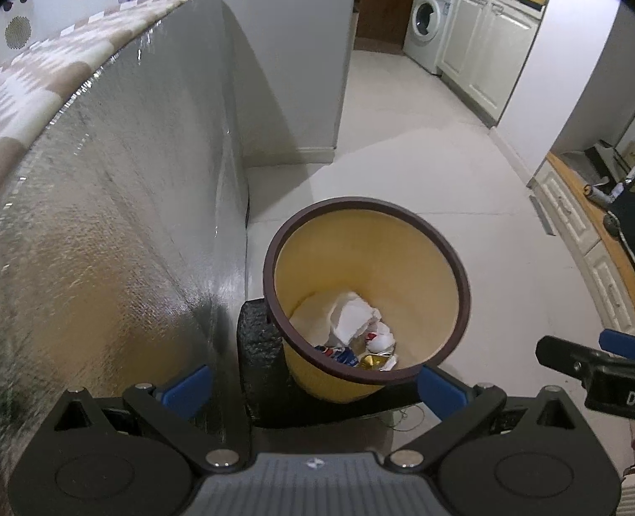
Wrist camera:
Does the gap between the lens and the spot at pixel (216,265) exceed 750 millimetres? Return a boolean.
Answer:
false
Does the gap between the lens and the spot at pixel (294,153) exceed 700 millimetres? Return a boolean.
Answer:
true
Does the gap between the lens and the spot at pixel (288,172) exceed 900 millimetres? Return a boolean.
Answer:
true
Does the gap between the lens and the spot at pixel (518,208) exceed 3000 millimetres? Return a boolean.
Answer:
false
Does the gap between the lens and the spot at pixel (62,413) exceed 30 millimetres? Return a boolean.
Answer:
true
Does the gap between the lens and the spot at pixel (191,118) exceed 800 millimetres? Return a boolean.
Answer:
false
